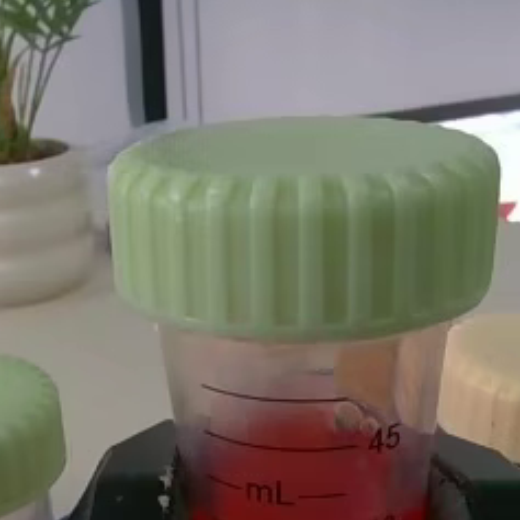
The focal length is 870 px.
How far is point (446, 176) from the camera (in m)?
0.06
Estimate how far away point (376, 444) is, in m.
0.07
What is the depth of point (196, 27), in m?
0.95
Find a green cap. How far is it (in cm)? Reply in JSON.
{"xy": [290, 229], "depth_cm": 6.1}
